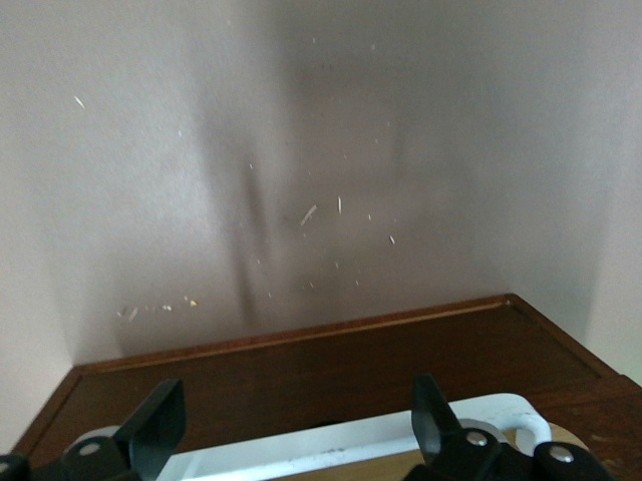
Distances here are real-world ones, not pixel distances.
* **range the spot at pixel 473,42 to the spot at pixel 320,234:** 6.3 inches
* **depth reading for the spot at pixel 473,42:** 9.7 inches
* **the spot at pixel 320,234 range from camera:** 10.8 inches
* **viewer distance to the spot at pixel 342,108:** 9.8 inches
* **the spot at pixel 449,161 observed depth:** 10.7 inches
* **the spot at pixel 68,45 depth:** 8.4 inches
* **depth reading for the spot at pixel 460,86:** 10.0 inches
* **distance from the spot at pixel 273,294 to the spot at pixel 342,108:** 5.4 inches
